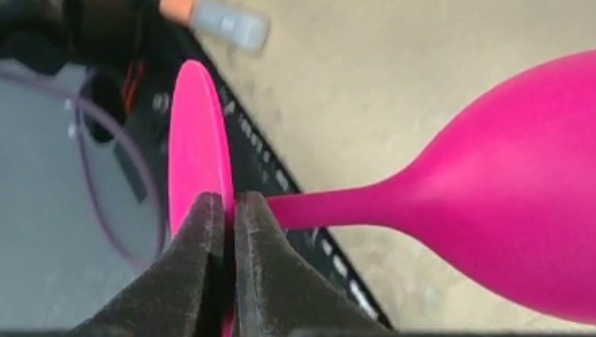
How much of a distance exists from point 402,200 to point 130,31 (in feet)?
1.420

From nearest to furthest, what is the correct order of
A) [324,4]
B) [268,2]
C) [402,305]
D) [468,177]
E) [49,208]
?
1. [468,177]
2. [402,305]
3. [324,4]
4. [268,2]
5. [49,208]

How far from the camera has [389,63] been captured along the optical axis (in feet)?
1.331

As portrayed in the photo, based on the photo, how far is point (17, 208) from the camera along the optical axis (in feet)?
2.376

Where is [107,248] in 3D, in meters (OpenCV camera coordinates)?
(-0.163, 0.068, 0.593)

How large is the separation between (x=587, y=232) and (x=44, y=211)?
0.603m

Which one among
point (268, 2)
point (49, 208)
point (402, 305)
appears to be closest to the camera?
point (402, 305)

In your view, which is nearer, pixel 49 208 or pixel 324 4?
pixel 324 4

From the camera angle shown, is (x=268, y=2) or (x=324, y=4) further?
(x=268, y=2)

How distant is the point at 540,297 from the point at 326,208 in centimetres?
5.7

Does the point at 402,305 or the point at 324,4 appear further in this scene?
the point at 324,4

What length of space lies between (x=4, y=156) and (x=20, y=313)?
0.175 metres

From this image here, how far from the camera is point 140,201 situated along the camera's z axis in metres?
0.562

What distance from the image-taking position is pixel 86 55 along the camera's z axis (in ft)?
1.756

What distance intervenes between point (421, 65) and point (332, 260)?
0.411 feet

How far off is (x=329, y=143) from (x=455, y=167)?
0.266m

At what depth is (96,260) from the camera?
60.6 centimetres

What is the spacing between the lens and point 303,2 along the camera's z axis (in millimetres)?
456

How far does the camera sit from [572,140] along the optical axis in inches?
6.55

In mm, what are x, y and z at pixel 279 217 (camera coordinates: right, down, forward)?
(-5, 11, 158)

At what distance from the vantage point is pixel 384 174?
1.329 ft

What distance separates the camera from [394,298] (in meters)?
0.397

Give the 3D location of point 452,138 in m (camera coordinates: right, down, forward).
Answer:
(0.037, -0.008, 0.176)
